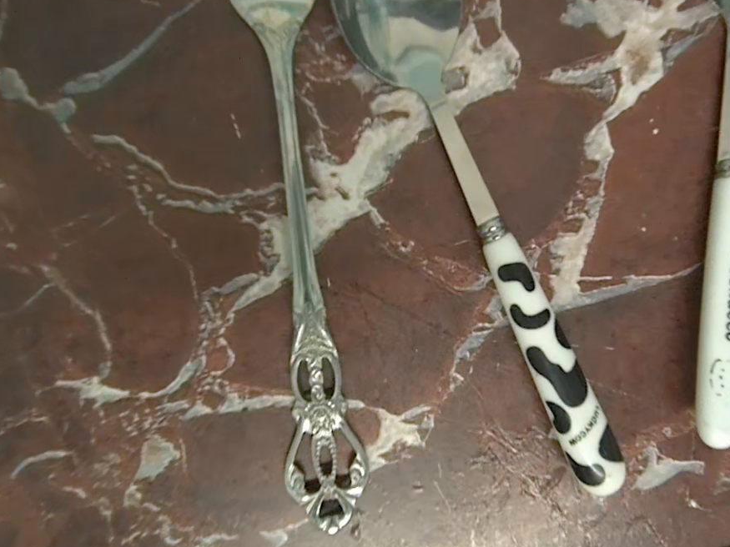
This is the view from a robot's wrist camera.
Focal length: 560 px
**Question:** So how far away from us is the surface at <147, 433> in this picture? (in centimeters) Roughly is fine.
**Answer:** 17 centimeters or so.

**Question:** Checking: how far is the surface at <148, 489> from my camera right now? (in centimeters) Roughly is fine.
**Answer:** It's about 17 centimeters away.

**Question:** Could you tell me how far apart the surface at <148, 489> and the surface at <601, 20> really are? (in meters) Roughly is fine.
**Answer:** Roughly 0.19 meters in a straight line.

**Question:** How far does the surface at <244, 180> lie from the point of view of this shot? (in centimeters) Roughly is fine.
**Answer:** Looks like 17 centimeters.

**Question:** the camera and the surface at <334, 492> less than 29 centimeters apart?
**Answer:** yes

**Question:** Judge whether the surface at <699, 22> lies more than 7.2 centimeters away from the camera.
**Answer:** yes

